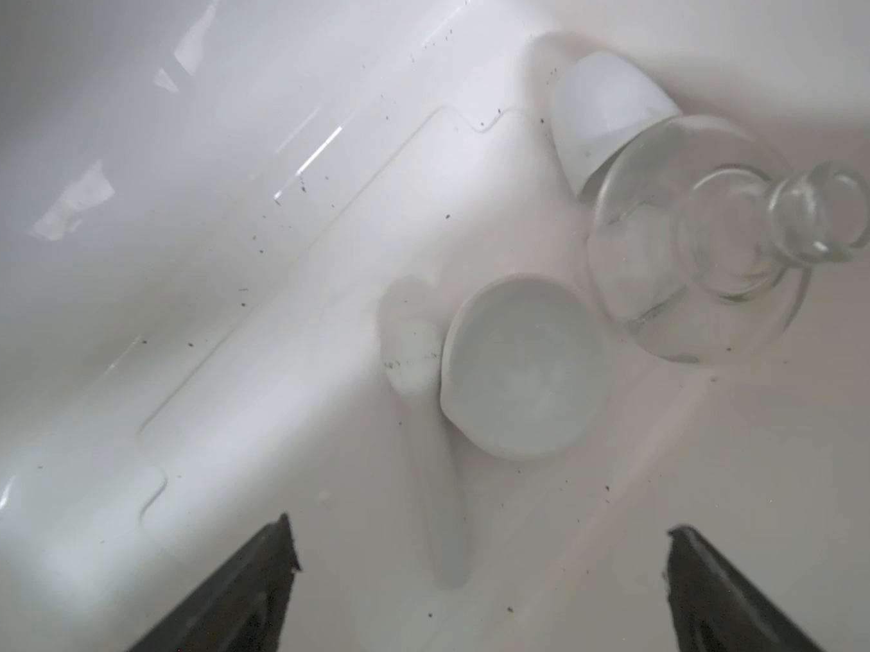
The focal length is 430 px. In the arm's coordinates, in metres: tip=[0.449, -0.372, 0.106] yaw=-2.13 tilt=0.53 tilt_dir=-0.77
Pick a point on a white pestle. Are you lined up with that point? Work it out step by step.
White pestle: at (421, 400)
Spot straight below the gripper: (451, 451)
Error right in the picture: about -0.012 m
Error up in the picture: about 0.021 m
Picture right, in the arm's axes = (cos(yaw), sin(yaw)) = (cos(-2.13), sin(-2.13)) = (-0.531, -0.848)
Picture up, in the arm's axes = (-sin(yaw), cos(yaw)) = (0.848, -0.531)
Move = error right * picture right + error up * picture up = -0.012 * (-0.531, -0.848) + 0.021 * (0.848, -0.531) = (0.024, -0.001) m
Target = tip + move = (0.449, -0.372) + (0.024, -0.001) = (0.473, -0.373) m
Length of the move = sqrt(0.024^2 + (-0.001)^2) = 0.024 m
Lined up (within 0.02 m)? 0.024 >= 0.02, so no
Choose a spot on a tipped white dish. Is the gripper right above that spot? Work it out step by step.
Tipped white dish: at (604, 113)
Spot straight below the gripper: (451, 451)
Error right in the picture: about 0.049 m
Error up in the picture: about 0.113 m
Picture right, in the arm's axes = (cos(yaw), sin(yaw)) = (cos(-2.13), sin(-2.13)) = (-0.531, -0.848)
Picture up, in the arm's axes = (-sin(yaw), cos(yaw)) = (0.848, -0.531)
Move = error right * picture right + error up * picture up = 0.049 * (-0.531, -0.848) + 0.113 * (0.848, -0.531) = (0.070, -0.102) m
Target = tip + move = (0.449, -0.372) + (0.070, -0.102) = (0.519, -0.474) m
Length of the move = sqrt(0.070^2 + (-0.102)^2) = 0.124 m
Lined up (within 0.02 m)? 0.124 >= 0.02, so no
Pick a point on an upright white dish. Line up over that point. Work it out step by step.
Upright white dish: at (525, 367)
Spot straight below the gripper: (451, 451)
Error right in the picture: about 0.026 m
Error up in the picture: about 0.033 m
Picture right, in the arm's axes = (cos(yaw), sin(yaw)) = (cos(-2.13), sin(-2.13)) = (-0.531, -0.848)
Picture up, in the arm's axes = (-sin(yaw), cos(yaw)) = (0.848, -0.531)
Move = error right * picture right + error up * picture up = 0.026 * (-0.531, -0.848) + 0.033 * (0.848, -0.531) = (0.014, -0.040) m
Target = tip + move = (0.449, -0.372) + (0.014, -0.040) = (0.463, -0.412) m
Length of the move = sqrt(0.014^2 + (-0.040)^2) = 0.042 m
Lined up before the move (within 0.02 m)? 0.042 >= 0.02, so no
